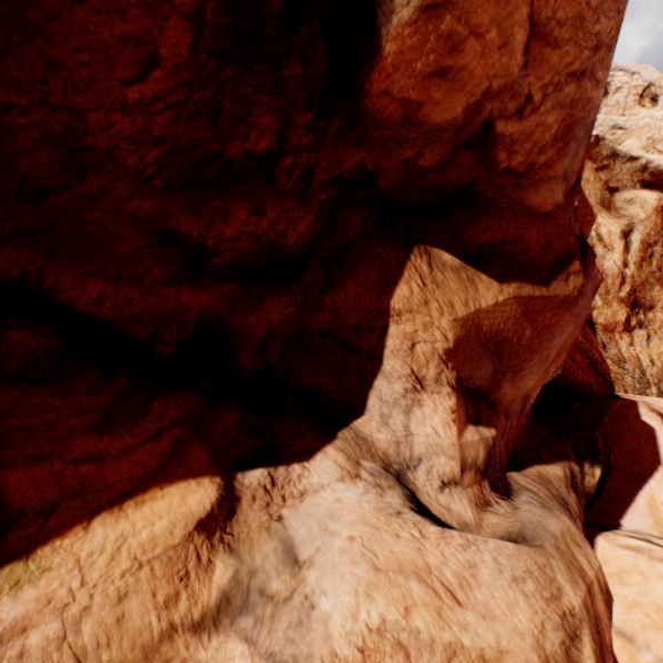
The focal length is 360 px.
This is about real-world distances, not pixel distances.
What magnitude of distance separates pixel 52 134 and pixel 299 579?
3498 millimetres

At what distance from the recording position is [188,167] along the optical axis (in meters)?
3.04

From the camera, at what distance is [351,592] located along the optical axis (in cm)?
212

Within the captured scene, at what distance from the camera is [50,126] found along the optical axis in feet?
8.69

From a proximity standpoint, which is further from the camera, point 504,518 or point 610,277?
point 610,277

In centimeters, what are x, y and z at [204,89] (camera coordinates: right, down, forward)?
(-100, -191, 294)

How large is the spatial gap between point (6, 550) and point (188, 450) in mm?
1038

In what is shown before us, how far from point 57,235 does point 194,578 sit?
261 centimetres

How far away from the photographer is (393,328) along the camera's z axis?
3.50 metres

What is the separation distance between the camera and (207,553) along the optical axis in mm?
2246

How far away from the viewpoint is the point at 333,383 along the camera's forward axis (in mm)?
3293

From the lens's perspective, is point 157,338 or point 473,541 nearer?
point 473,541

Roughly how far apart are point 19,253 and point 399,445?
3.23 metres

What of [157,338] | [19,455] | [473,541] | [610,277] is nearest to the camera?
[19,455]

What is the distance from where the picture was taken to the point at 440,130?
3395 mm

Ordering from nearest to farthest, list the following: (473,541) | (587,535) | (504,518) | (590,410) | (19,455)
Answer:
(19,455) < (473,541) < (504,518) < (587,535) < (590,410)

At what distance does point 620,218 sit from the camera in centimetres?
1247

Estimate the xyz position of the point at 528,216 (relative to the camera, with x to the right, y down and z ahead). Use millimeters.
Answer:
(2334, -1351, 4260)

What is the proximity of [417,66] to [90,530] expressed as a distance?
423 centimetres

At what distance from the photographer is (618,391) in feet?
39.4

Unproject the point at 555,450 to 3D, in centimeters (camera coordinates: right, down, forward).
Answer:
(341, 182, 535)

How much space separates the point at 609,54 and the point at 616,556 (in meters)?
7.06

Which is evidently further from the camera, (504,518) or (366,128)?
(366,128)
